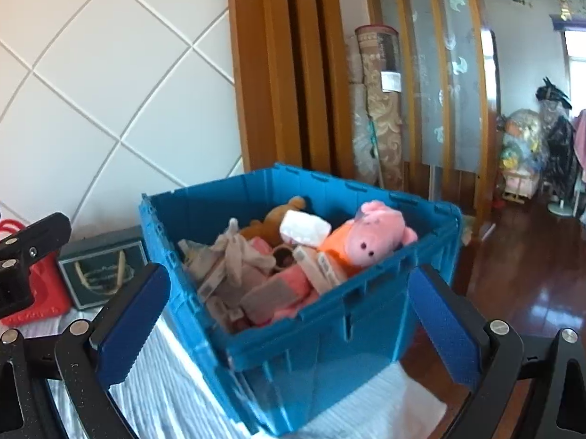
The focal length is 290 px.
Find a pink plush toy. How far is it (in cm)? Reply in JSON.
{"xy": [377, 231], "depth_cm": 36.2}
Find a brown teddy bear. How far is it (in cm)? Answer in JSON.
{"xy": [267, 229], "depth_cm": 62.8}
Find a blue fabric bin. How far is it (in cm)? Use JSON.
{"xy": [272, 378], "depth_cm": 24.8}
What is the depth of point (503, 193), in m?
2.786
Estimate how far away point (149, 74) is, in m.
0.861
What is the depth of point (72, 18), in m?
0.650
